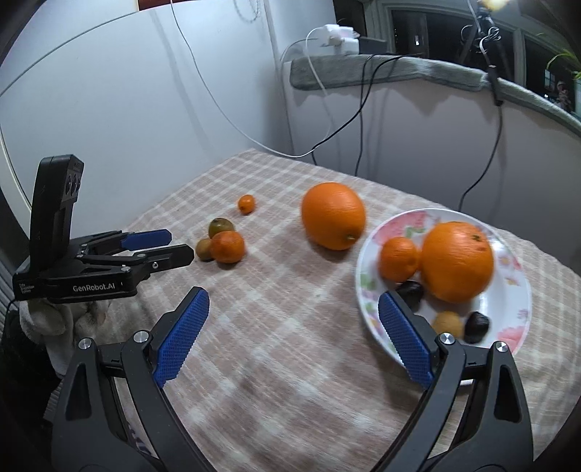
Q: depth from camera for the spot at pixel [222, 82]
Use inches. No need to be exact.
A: 15 inches
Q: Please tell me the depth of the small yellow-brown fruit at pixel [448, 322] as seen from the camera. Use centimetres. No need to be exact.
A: 12 centimetres
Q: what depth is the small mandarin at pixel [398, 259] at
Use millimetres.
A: 157 millimetres
